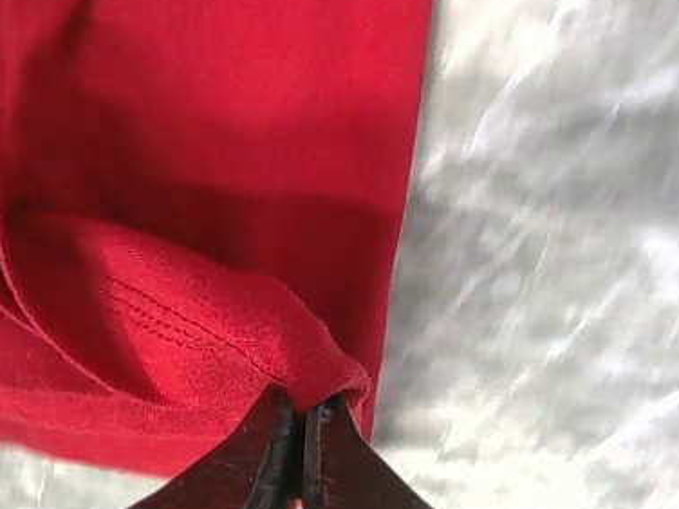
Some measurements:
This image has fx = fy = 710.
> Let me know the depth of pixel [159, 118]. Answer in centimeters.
19 centimeters
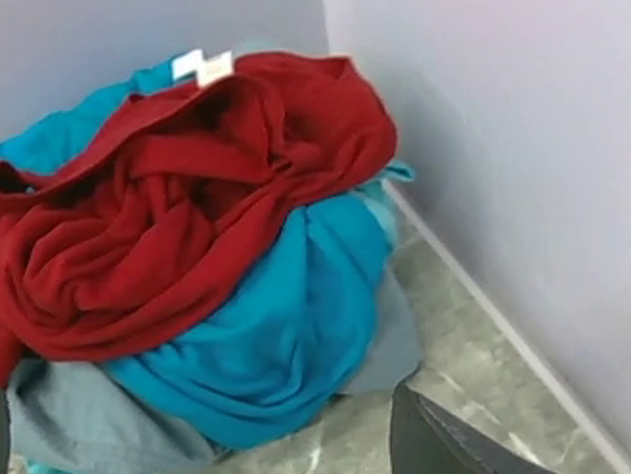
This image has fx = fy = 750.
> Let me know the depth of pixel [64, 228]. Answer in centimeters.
41 centimeters
